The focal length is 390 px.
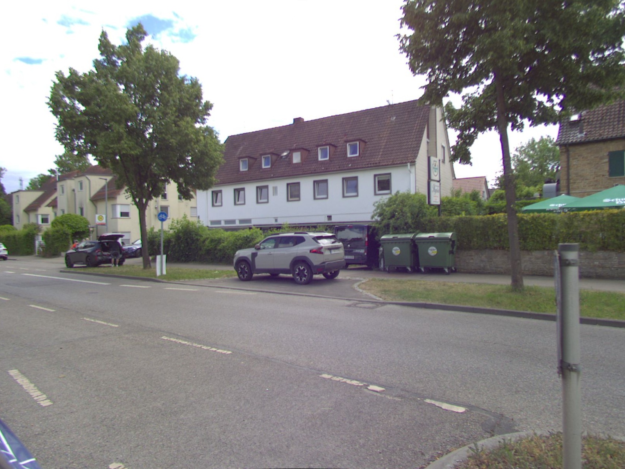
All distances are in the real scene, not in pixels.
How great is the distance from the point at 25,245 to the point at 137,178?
31653 mm

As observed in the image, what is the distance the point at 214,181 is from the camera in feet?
60.4

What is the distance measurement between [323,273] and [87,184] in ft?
126

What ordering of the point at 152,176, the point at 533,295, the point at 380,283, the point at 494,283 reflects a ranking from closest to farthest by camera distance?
the point at 533,295
the point at 494,283
the point at 380,283
the point at 152,176

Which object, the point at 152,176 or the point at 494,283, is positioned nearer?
the point at 494,283

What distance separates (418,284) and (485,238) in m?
3.82

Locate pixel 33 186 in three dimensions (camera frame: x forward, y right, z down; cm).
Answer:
(6418, -4668, -775)

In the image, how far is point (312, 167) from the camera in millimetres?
30342

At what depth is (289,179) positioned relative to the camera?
31.1m

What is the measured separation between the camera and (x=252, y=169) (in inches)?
1349

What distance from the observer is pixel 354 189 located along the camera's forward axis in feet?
93.5

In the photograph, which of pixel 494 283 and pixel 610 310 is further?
pixel 494 283

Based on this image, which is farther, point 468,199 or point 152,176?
point 468,199

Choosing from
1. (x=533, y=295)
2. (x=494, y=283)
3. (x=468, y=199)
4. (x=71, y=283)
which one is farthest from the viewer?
(x=468, y=199)

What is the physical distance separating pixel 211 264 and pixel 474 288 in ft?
51.1

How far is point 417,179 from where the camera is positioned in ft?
86.7

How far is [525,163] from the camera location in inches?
2106

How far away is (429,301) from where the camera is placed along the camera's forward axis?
890 centimetres

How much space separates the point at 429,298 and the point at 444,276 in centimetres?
448

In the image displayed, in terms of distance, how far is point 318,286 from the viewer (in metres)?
12.2

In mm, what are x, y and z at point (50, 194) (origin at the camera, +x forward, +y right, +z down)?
(53691, -36513, -5434)

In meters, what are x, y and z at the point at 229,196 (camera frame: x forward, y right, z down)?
(34.42, -7.36, -3.24)

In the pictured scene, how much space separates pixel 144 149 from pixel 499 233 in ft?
51.7
